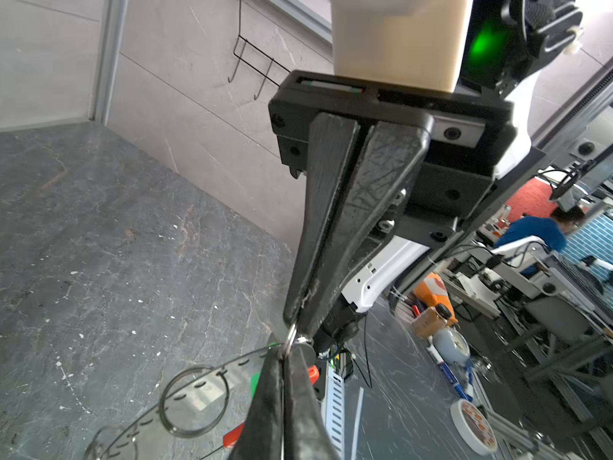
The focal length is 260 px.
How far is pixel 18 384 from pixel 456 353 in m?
0.863

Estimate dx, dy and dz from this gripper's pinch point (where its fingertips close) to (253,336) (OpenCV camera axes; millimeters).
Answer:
(-91, 136, 381)

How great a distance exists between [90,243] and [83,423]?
0.856 ft

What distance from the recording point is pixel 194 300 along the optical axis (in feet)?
1.501

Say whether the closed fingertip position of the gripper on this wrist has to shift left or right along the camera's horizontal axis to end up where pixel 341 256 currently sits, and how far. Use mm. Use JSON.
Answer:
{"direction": "right", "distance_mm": 21}

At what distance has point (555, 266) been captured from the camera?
1.788 ft

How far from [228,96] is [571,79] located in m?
0.758

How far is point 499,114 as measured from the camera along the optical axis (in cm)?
10.1

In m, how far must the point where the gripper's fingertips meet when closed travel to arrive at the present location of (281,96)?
0.105

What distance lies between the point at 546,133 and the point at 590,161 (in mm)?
170

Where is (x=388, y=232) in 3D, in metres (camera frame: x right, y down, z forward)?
(0.039, 0.001, 0.129)

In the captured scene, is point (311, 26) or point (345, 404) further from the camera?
point (311, 26)

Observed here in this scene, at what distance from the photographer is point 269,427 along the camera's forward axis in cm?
6.3

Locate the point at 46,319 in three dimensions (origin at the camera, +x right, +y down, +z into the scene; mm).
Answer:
(-342, 111, 314)

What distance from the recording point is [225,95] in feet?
2.143

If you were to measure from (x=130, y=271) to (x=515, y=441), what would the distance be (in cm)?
92.9

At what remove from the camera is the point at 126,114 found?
0.702 metres

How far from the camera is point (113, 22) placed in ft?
1.909

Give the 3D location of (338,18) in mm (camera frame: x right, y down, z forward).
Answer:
(12, -77, 98)

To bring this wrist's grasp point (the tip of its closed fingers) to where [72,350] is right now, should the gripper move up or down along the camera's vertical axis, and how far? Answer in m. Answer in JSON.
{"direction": "down", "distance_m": 0.098}

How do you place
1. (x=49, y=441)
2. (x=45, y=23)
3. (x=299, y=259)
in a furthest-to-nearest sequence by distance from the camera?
(x=45, y=23) > (x=49, y=441) > (x=299, y=259)

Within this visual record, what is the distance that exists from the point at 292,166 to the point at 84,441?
0.360 m

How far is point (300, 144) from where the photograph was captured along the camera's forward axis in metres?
0.131

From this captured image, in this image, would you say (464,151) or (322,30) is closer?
(464,151)

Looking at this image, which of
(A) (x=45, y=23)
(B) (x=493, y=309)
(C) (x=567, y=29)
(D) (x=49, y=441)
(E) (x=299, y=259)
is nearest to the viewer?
(E) (x=299, y=259)

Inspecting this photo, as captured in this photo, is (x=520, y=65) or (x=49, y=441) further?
(x=49, y=441)

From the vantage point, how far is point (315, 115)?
111 mm
